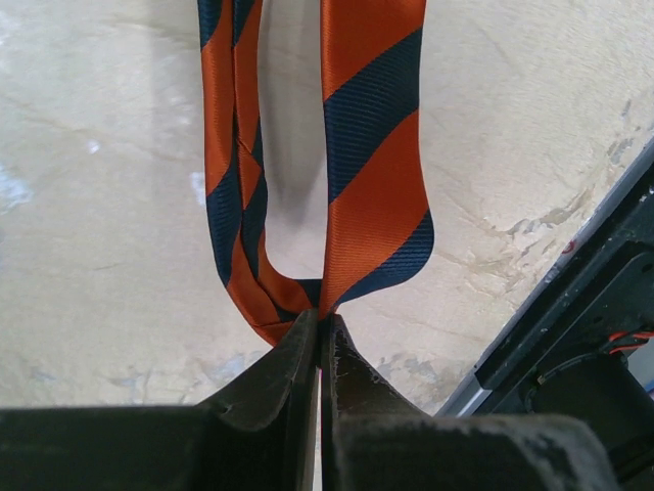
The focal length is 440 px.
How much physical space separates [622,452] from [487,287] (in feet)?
0.372

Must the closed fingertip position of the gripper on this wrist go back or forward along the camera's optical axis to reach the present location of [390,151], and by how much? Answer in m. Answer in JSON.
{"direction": "back", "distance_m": 0.019}

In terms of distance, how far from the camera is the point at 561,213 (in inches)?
8.31

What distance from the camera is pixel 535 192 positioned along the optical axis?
0.656 feet

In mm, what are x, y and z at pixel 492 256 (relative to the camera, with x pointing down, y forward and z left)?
(5, 221, -84)

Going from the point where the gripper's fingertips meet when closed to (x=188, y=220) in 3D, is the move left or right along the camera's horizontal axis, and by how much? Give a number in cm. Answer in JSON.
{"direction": "left", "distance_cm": 5.4}

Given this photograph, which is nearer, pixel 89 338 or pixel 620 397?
pixel 89 338

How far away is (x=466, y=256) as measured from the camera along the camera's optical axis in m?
0.217

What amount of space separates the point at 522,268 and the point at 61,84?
0.713ft

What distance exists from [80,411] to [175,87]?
0.132 meters

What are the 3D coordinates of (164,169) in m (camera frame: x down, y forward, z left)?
(-0.028, 0.162, 0.059)

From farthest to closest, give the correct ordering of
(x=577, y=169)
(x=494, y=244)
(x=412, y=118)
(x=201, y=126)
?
1. (x=494, y=244)
2. (x=577, y=169)
3. (x=201, y=126)
4. (x=412, y=118)

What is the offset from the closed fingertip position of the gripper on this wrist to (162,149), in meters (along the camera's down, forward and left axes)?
(-0.059, 0.010, 0.057)

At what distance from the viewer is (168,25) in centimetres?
13.4

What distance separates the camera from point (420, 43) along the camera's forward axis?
135 mm

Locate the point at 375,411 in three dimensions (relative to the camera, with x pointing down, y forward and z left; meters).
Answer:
(0.027, 0.072, -0.008)

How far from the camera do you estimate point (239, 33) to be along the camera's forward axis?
0.436ft

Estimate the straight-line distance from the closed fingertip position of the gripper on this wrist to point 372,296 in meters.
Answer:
0.078

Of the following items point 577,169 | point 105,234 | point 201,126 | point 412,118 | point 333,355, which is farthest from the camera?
point 577,169

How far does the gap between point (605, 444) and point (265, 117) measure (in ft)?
0.786

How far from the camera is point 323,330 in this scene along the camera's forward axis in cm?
12.4

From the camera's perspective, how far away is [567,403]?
254 millimetres

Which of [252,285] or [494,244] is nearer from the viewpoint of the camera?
[252,285]

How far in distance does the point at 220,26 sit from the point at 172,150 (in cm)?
4.8

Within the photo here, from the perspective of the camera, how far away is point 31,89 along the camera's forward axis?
139mm

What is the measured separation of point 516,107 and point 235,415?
0.158 metres

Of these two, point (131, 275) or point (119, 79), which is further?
point (131, 275)
